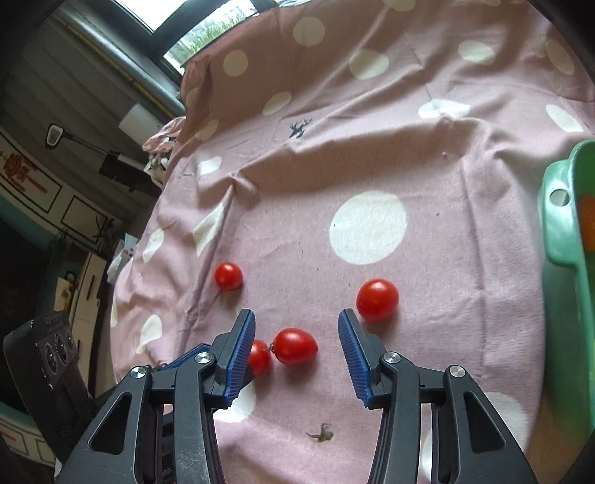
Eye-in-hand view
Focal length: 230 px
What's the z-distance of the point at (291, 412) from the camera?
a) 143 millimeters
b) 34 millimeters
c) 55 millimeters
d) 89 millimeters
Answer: a
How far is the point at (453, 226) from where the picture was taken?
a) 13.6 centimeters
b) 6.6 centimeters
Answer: a
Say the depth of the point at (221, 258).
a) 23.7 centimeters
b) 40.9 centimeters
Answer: a
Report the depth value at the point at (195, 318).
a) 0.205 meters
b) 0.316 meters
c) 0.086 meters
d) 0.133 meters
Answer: a
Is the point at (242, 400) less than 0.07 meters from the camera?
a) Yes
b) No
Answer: b
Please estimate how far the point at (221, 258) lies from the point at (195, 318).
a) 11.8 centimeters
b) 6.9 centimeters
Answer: b
